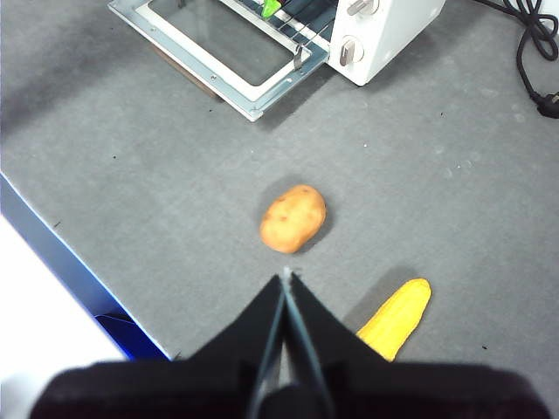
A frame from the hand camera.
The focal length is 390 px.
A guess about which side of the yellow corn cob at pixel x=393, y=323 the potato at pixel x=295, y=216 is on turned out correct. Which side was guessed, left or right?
left

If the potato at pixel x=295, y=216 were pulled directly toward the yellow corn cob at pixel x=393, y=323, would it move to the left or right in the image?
right

